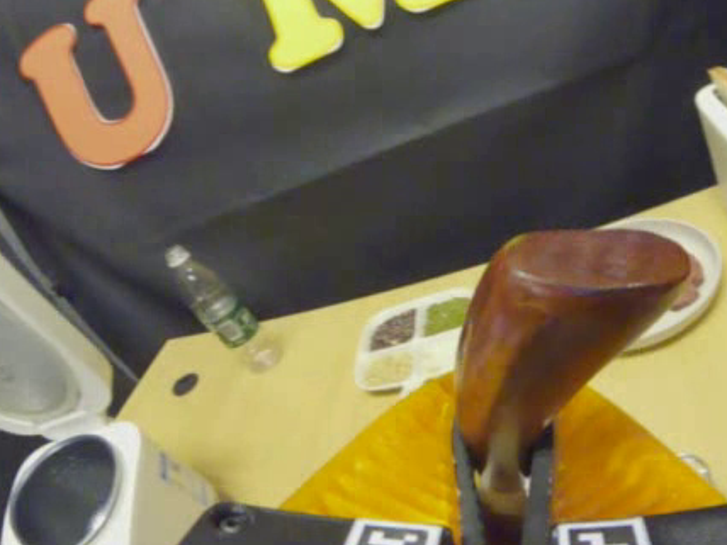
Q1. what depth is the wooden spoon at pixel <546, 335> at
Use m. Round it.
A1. ~0.08m

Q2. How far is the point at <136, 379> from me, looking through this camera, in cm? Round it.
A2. ~103cm

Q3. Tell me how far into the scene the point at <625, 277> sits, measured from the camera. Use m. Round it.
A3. ~0.07m

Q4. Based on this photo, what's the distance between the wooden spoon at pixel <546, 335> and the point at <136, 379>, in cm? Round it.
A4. ~111cm

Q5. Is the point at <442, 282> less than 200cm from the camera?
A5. yes

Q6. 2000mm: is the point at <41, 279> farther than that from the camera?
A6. no

